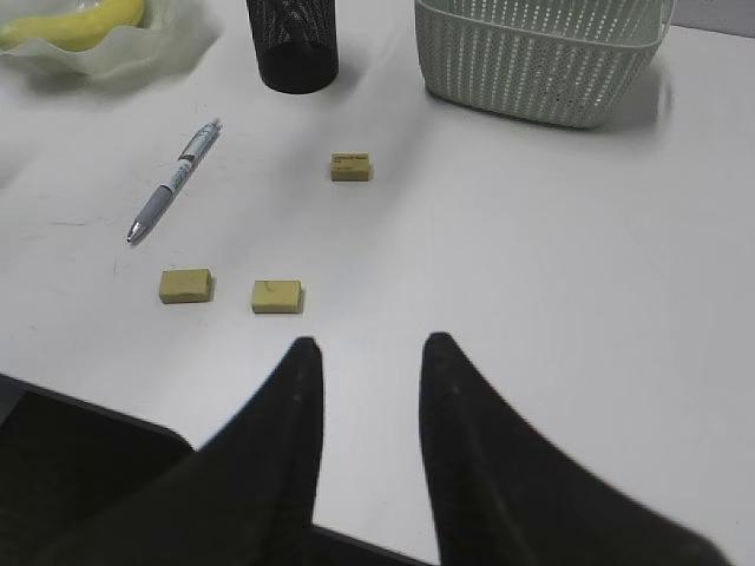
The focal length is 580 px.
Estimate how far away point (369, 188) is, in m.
0.46
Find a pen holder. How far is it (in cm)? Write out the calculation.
Pixel: (291, 30)
Endpoints: (255, 48), (335, 43)
Span in pixels = sqrt((335 - 255)^2 + (48 - 43)^2) = 80 px
Actual span: about 7.1 cm
Depth = focal length * actual span / span in pixels = 580 * 7.1 / 80 = 51.5 cm
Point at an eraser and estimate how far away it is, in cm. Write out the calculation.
Pixel: (184, 285)
Endpoints: (159, 287), (211, 285)
Span in pixels = sqrt((211 - 159)^2 + (287 - 285)^2) = 52 px
Actual span: about 3.4 cm
Depth = focal length * actual span / span in pixels = 580 * 3.4 / 52 = 37.9 cm
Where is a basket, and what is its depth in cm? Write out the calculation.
Pixel: (555, 61)
Endpoints: (420, 63), (647, 63)
Span in pixels = 647 - 420 = 227 px
Actual span: about 18.0 cm
Depth = focal length * actual span / span in pixels = 580 * 18.0 / 227 = 46.0 cm
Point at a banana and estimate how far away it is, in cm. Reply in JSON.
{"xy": [79, 30], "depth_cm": 52.2}
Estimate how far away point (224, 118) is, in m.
0.51
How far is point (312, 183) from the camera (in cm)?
46.1
